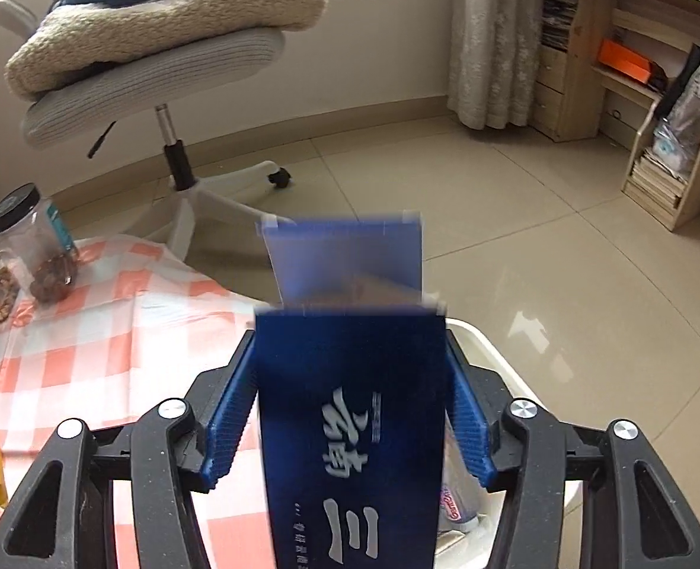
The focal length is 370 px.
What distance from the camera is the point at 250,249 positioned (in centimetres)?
86.2

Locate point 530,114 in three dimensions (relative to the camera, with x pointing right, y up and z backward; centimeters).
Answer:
(73.8, 67.3, -123.3)

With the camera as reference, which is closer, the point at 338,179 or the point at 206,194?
the point at 206,194

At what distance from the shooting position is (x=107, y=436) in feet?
0.235

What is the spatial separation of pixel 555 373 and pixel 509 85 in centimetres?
100.5

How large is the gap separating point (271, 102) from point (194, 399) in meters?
1.301

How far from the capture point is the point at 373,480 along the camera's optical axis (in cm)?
9.3

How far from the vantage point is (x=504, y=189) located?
0.982m

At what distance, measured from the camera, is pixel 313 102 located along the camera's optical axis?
1.218 metres

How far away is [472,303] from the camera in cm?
71.5

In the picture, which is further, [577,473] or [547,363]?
[547,363]

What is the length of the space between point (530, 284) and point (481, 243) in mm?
163

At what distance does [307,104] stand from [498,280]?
934 millimetres

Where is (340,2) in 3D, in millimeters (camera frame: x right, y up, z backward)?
(-33, 955, -977)

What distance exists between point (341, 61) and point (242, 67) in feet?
2.712

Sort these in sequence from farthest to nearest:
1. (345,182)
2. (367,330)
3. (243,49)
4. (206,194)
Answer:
(345,182) > (206,194) > (243,49) > (367,330)

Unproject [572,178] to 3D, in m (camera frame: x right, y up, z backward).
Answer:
(0.741, 0.333, -1.012)

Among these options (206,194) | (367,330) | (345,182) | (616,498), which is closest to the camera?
(616,498)

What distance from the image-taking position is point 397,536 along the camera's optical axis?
3.52 inches

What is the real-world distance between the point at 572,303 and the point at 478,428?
0.754 metres

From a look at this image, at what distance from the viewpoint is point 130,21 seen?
0.344 metres

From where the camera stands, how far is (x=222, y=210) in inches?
31.23
